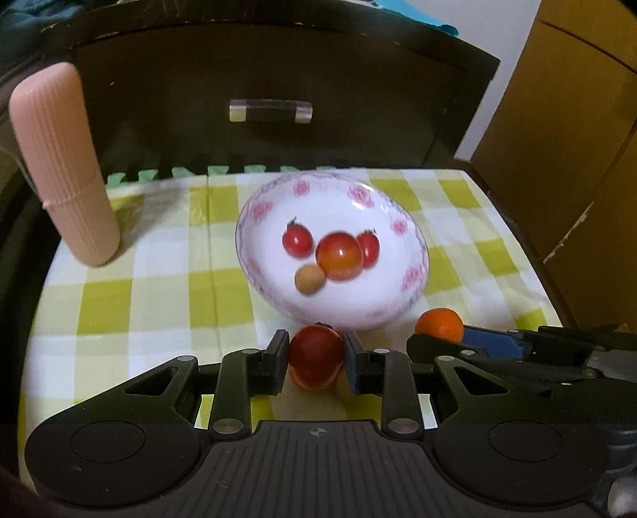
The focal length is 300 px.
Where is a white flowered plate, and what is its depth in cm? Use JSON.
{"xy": [326, 202], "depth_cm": 31.7}
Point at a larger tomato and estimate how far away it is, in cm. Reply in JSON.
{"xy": [315, 355], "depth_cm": 13.6}
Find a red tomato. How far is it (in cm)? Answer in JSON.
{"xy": [339, 254], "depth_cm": 24.6}
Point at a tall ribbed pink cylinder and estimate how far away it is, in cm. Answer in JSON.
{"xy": [91, 216], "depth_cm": 19.0}
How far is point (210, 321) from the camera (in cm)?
23.3
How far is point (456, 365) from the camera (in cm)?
8.8
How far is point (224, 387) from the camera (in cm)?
7.8
